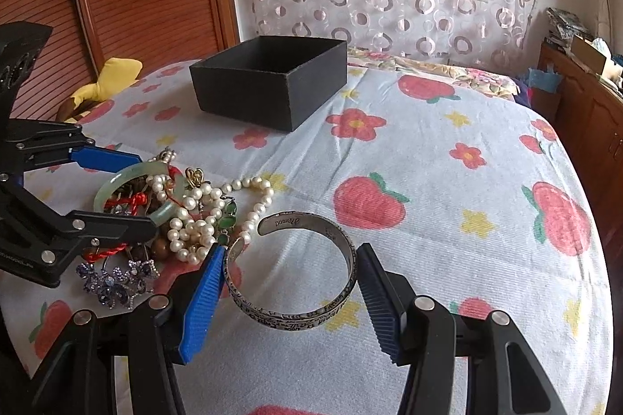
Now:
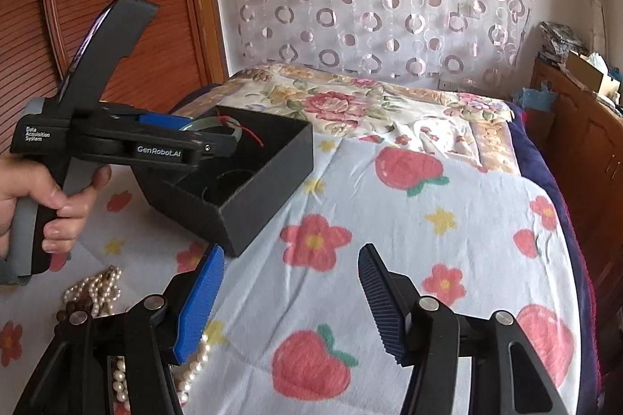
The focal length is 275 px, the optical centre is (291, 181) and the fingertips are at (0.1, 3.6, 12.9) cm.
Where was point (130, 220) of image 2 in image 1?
[181, 122]
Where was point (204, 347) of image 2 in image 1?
[268, 191]
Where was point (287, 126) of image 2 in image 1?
[327, 45]
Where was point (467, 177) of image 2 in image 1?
[476, 98]
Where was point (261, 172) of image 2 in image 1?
[314, 61]
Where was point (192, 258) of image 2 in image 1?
[248, 138]
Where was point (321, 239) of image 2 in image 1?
[362, 122]
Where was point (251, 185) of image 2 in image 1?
[307, 68]
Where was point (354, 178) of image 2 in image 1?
[382, 90]
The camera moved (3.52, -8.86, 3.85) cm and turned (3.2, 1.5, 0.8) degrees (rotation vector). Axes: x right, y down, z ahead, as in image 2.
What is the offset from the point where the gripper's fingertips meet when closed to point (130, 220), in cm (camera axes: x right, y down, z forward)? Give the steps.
In image 1: (181, 122)
Lens distortion: too large to triangulate
Depth by eye ≈ 24.7 cm
Right of the camera ≈ -16.7 cm
Down from the camera ≈ 4.1 cm
Offset = (right, down, depth) - fingertips = (-16.7, 4.1, 24.7) - (0.1, 3.6, 12.9) = (-16.8, 0.5, 11.8) cm
Would closing now pinch that exact spot? no
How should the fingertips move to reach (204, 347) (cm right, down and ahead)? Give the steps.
In image 1: (268, 191)
Lens distortion: too large to triangulate
Depth by eye ≈ 14.6 cm
Right of the camera ≈ -5.6 cm
Down from the camera ≈ 10.7 cm
Offset = (right, down, depth) - fingertips = (-5.6, 10.7, 14.6) - (0.1, 3.6, 12.9) = (-5.7, 7.1, 1.7) cm
Would closing now pinch that exact spot? no
